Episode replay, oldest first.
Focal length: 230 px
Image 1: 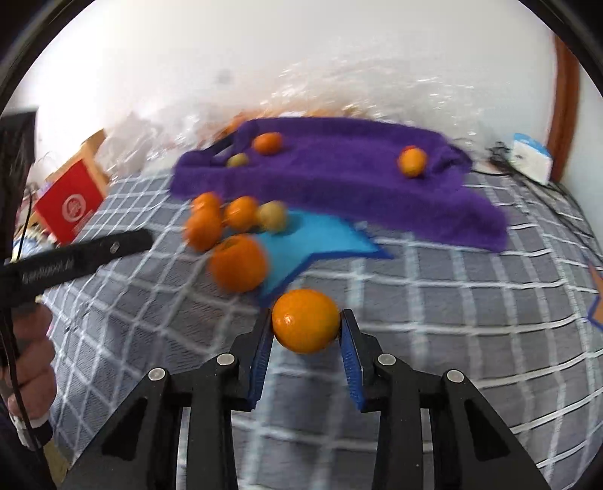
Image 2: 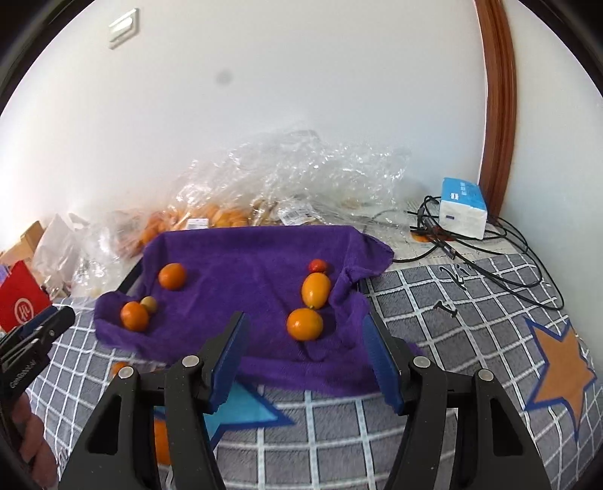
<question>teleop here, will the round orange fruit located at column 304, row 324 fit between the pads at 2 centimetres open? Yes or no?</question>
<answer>no</answer>
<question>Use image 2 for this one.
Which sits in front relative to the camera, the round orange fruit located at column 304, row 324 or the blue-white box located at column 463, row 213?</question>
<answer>Should be the round orange fruit.</answer>
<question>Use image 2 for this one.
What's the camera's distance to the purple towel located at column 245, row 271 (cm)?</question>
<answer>About 30.6 centimetres.</answer>
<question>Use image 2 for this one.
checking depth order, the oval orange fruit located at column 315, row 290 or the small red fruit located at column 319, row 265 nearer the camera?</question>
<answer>The oval orange fruit.</answer>
